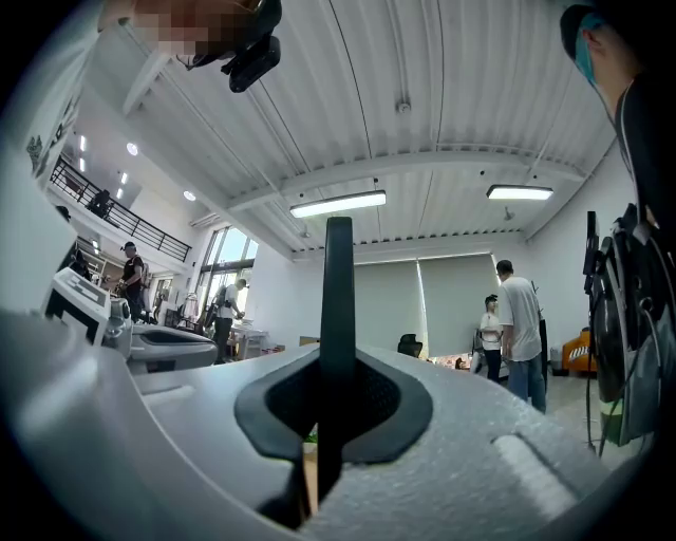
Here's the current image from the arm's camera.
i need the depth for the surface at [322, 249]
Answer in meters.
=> 3.483
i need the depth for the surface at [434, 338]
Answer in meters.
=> 2.489
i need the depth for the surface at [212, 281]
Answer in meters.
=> 4.920
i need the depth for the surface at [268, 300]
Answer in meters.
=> 3.536
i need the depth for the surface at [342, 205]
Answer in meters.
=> 1.723
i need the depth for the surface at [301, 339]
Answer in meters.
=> 2.973
